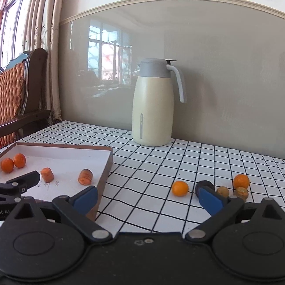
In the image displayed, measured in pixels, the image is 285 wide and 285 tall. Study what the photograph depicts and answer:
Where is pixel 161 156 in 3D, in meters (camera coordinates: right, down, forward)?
(0.054, 0.040, 0.467)

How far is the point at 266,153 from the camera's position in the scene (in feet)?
1.607

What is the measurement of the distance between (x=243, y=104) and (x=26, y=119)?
89.3cm

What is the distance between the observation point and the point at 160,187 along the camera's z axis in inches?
13.34

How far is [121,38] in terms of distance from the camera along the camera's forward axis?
22.31 inches

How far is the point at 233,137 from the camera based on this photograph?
1.738 ft

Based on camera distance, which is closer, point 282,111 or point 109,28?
point 282,111

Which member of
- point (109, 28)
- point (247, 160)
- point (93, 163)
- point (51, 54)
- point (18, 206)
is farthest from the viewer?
point (51, 54)

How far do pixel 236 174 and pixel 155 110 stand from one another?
29.2cm

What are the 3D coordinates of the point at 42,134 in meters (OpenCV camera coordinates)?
(-0.427, -0.040, 0.607)

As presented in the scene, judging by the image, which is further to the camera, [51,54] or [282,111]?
[51,54]

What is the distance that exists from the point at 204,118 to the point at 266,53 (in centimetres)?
34.9

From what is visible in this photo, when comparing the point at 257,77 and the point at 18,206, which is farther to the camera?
the point at 257,77

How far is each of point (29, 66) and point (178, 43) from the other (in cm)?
68.8

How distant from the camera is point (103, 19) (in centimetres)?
56.0

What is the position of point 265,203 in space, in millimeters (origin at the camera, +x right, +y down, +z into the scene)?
(70, 34, 69)

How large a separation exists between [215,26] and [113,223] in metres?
0.641

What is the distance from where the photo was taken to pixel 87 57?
0.656 metres

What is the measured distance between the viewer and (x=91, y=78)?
26.90 inches

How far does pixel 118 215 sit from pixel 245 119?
0.511 m

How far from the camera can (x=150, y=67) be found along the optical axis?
442mm

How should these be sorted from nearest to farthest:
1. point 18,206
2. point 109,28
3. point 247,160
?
point 18,206 < point 247,160 < point 109,28

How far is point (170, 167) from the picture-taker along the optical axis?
16.25 inches
